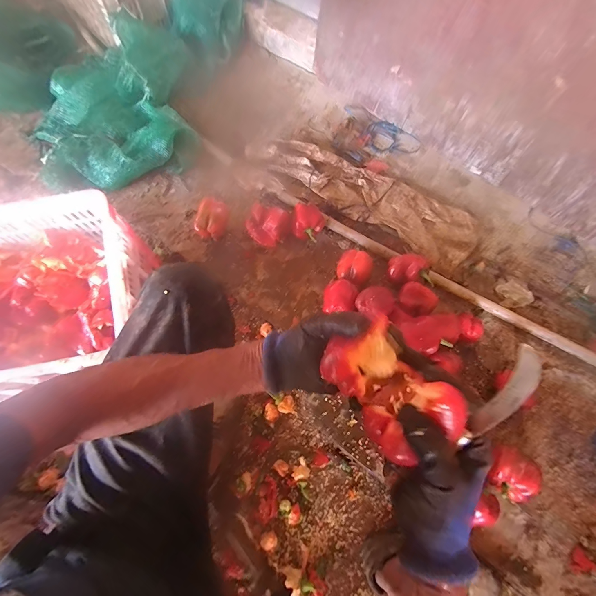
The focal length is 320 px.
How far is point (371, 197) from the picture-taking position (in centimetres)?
101.8

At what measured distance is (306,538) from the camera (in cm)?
67.1

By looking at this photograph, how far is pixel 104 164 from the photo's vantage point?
3.234ft

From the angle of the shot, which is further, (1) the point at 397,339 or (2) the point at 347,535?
(2) the point at 347,535

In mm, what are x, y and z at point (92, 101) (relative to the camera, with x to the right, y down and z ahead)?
(-679, -650, 1053)

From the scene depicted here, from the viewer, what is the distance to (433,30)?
89.1cm

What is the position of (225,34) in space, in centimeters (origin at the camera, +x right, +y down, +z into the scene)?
(-27.1, -97.7, 118.4)

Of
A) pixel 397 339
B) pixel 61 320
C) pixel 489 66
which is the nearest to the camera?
pixel 397 339

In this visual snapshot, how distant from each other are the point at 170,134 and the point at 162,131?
0.023 metres

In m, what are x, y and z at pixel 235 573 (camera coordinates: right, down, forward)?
(-0.124, 0.548, 0.634)

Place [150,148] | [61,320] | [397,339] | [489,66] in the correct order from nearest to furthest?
[397,339]
[61,320]
[489,66]
[150,148]

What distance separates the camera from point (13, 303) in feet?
2.206

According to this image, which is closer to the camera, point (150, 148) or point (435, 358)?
point (435, 358)

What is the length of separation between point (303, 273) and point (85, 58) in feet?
4.375

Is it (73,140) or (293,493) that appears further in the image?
(73,140)

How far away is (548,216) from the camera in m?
1.036

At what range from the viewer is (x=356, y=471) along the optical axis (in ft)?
2.354

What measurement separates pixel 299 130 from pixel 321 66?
1.080ft

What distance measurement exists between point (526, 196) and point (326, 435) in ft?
3.253

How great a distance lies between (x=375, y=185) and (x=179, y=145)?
649 mm

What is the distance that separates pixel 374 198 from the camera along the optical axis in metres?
1.016

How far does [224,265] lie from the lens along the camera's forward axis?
0.910m

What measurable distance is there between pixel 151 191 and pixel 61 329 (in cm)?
57.0
